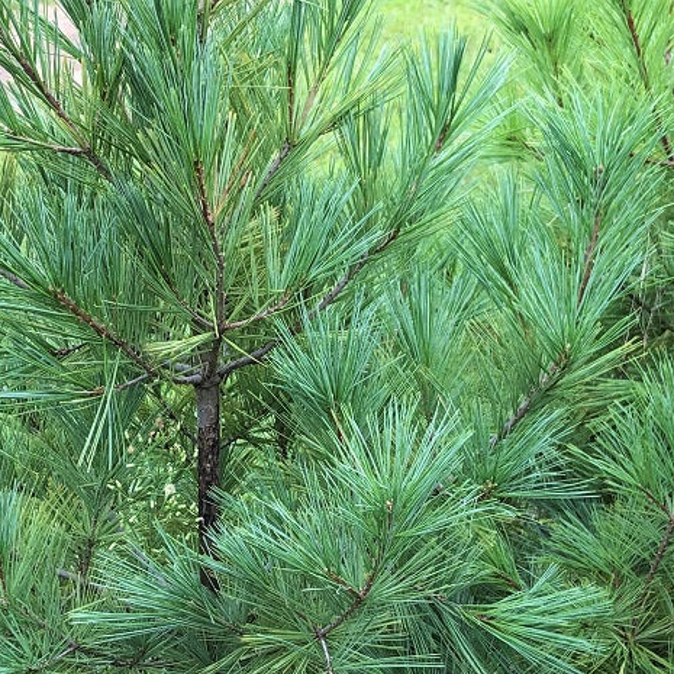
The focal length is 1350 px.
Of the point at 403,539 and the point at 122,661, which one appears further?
the point at 122,661

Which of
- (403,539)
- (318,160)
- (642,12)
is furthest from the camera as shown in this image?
(642,12)

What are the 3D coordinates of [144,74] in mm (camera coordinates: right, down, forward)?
(-193, -262, 1331)

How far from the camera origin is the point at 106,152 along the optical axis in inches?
57.4

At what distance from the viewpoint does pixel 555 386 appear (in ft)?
5.12

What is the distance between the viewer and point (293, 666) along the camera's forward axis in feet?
4.87

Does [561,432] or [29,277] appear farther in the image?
[561,432]

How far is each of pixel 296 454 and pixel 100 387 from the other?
256 millimetres

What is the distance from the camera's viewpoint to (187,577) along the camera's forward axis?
1487 millimetres

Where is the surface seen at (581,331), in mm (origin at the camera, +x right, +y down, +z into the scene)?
(272, -7, 1513)

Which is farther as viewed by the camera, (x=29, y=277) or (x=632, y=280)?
(x=632, y=280)

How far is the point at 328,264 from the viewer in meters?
1.45

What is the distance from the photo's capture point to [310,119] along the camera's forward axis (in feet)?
4.76

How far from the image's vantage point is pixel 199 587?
150 cm

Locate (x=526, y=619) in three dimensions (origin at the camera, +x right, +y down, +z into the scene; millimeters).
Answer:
(205, 305, 1503)

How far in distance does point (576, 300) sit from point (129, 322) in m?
0.49

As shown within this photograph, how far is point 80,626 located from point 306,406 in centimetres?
36

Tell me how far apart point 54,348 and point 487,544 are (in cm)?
55

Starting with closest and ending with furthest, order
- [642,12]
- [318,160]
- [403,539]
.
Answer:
1. [403,539]
2. [318,160]
3. [642,12]

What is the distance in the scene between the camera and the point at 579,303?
1.51 metres

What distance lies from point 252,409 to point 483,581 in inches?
13.9

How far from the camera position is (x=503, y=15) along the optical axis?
2.12 metres

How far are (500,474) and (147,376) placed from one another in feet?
1.35
